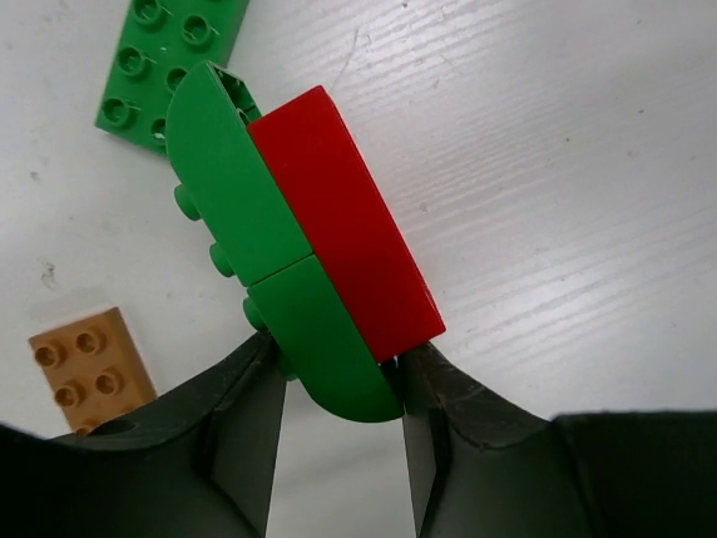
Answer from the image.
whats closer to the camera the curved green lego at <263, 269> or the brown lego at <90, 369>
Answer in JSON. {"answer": "curved green lego"}
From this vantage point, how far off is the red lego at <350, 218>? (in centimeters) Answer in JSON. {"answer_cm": 10.8}
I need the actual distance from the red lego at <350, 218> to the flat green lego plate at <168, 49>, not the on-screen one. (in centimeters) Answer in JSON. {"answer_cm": 9.3}
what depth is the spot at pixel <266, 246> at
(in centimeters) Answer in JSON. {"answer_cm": 11.1}
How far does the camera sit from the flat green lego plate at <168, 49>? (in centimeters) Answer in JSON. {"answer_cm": 15.3}
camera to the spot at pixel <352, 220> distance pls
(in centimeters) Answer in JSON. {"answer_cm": 10.8}
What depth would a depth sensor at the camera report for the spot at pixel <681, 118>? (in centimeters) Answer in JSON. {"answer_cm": 15.9}
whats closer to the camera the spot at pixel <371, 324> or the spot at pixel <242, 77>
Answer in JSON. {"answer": "spot at pixel <371, 324>"}
